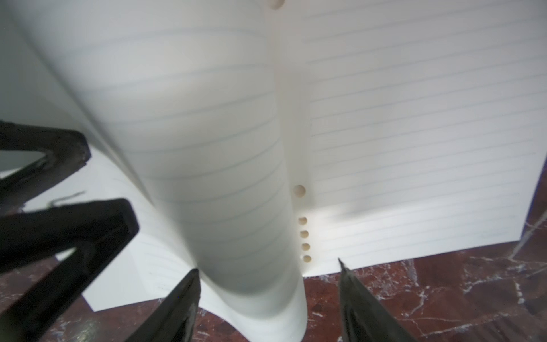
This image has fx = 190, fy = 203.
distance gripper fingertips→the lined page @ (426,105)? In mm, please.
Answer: The gap is 114mm.
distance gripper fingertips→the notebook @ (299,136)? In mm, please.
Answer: The gap is 69mm.
